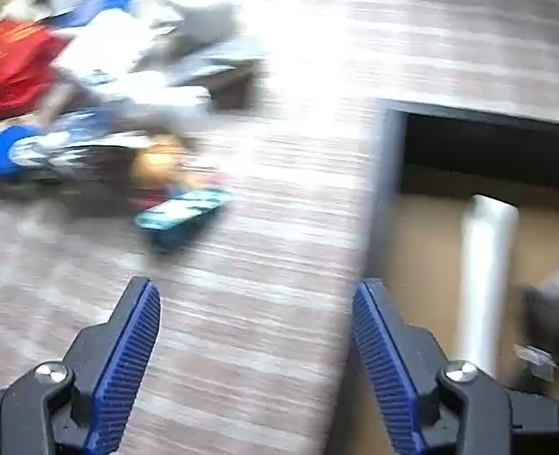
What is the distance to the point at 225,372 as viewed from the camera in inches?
9.08

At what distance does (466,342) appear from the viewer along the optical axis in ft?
0.656

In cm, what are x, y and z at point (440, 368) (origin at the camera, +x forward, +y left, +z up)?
(8.3, -3.3, -2.9)

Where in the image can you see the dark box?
(397, 153)

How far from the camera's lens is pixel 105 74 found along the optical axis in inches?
12.45

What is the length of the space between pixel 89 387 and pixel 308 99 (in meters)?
0.272

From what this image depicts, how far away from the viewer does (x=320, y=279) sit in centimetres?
24.9

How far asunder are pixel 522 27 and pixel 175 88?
304 millimetres

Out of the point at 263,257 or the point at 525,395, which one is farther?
the point at 263,257

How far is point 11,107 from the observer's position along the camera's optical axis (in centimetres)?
31.3

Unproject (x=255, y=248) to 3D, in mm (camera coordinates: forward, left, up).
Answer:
(263, 14, -12)

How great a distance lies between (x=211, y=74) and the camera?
299mm

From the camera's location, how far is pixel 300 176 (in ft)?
0.926

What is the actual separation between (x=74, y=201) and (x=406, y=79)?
0.851ft

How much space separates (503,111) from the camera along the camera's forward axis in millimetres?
287

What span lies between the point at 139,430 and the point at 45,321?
9.5 cm

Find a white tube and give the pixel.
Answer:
(487, 268)

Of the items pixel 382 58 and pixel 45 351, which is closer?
pixel 45 351
